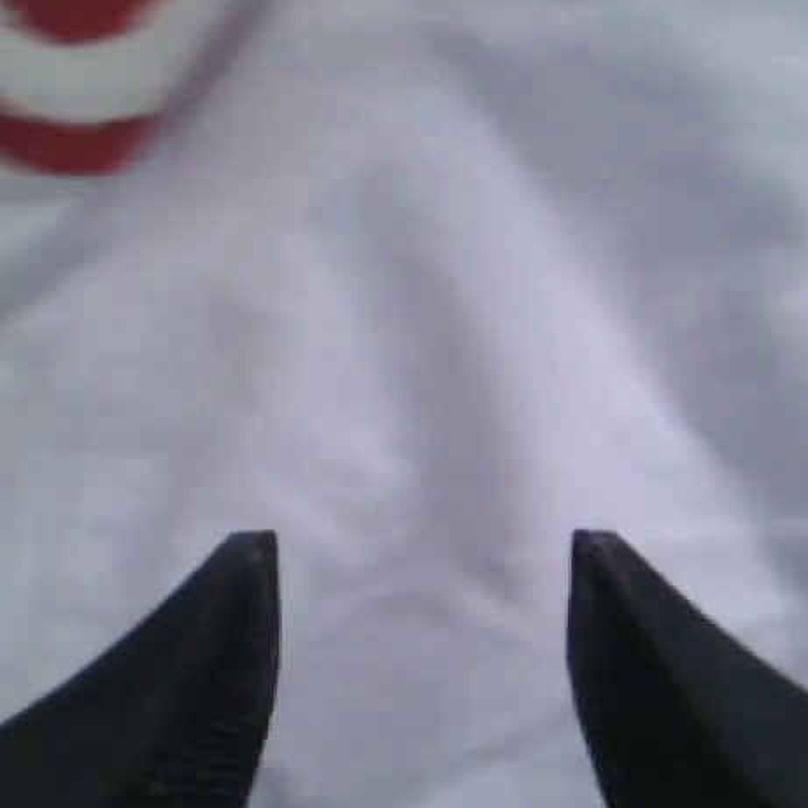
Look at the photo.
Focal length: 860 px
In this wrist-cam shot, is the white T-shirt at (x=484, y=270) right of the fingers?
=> Yes
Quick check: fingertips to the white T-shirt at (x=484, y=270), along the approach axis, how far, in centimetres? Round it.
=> 8 centimetres
